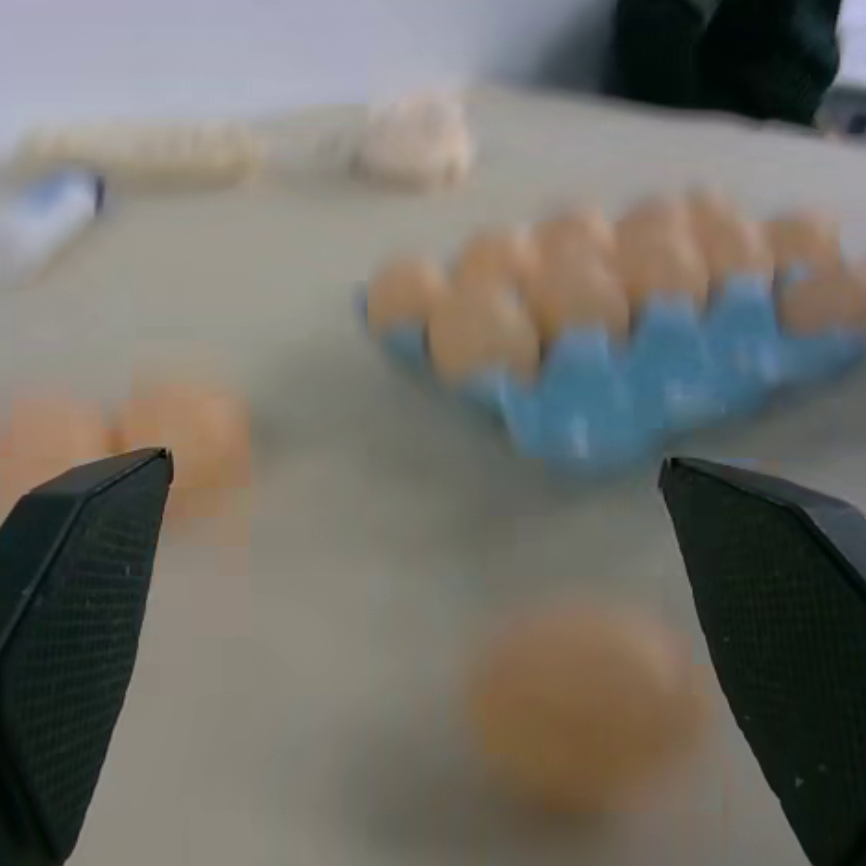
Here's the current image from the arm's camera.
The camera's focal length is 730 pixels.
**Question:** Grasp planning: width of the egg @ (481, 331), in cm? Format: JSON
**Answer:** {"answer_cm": 3.7}

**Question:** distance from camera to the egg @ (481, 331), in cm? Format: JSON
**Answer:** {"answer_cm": 25.4}

